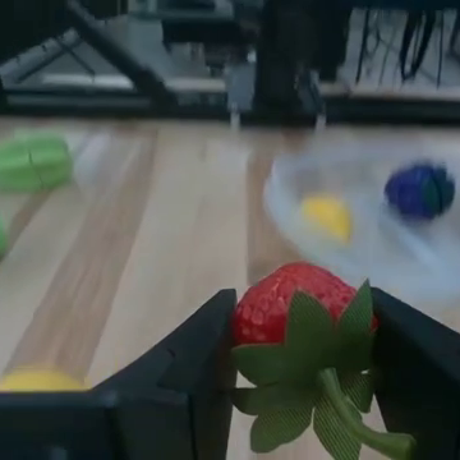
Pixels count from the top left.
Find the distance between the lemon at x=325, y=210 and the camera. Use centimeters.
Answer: About 28.4 centimeters.
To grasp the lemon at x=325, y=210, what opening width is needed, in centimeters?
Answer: 2.5 centimeters, roughly.
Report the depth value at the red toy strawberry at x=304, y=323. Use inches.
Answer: I'd say 3.3 inches.
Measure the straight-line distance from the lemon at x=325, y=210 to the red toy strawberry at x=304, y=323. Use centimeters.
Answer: Roughly 20.6 centimeters.
